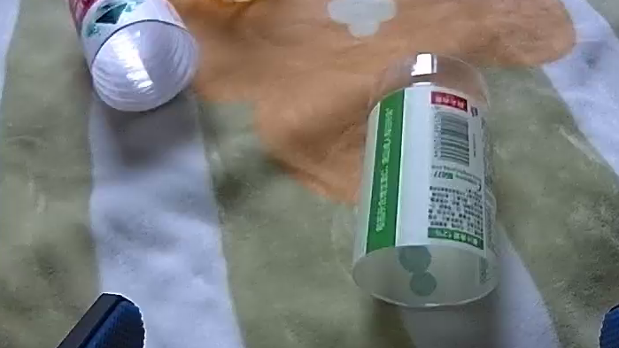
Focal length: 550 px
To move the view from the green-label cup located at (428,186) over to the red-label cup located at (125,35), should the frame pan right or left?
Left.
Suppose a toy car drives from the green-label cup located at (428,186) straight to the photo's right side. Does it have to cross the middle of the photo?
No.
